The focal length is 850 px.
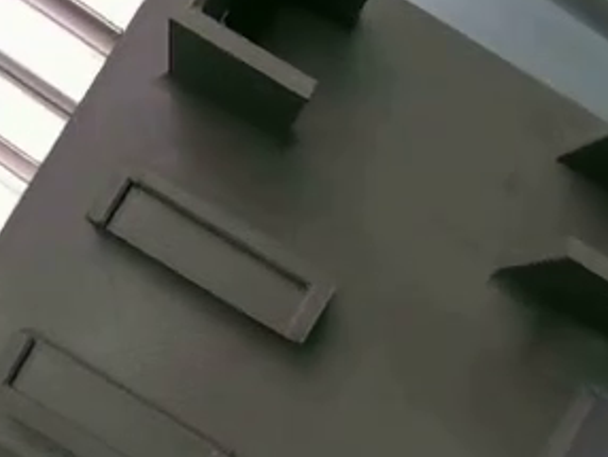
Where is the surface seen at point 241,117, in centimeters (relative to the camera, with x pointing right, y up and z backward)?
(-1.6, 2.7, -20.9)

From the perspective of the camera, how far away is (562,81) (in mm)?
227

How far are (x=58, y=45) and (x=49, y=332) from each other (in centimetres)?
7.3

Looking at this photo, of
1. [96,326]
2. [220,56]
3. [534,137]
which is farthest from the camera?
[534,137]

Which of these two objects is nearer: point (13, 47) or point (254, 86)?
point (254, 86)

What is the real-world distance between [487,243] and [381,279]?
2.8 centimetres

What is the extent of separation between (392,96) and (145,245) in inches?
2.82

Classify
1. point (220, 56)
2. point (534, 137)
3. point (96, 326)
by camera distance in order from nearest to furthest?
1. point (220, 56)
2. point (96, 326)
3. point (534, 137)

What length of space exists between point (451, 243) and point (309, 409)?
2.10 inches

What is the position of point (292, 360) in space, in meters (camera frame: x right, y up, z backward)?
(-0.003, -0.032, -0.205)

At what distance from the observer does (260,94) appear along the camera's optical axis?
0.185 metres

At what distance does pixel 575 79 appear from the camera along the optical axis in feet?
0.749

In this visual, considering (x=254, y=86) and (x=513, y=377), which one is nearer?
(x=254, y=86)

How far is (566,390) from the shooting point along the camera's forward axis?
215 mm

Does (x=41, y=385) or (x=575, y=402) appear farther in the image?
(x=575, y=402)

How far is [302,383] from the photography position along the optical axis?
204mm

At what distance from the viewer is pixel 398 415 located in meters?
0.207

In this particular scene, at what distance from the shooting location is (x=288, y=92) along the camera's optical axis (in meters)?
0.174

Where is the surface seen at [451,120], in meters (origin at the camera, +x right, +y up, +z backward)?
(0.035, 0.026, -0.217)

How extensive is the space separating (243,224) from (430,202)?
0.048 meters

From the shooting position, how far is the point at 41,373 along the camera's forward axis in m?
0.186

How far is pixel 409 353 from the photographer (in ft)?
0.686

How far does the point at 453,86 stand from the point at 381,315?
0.195 feet
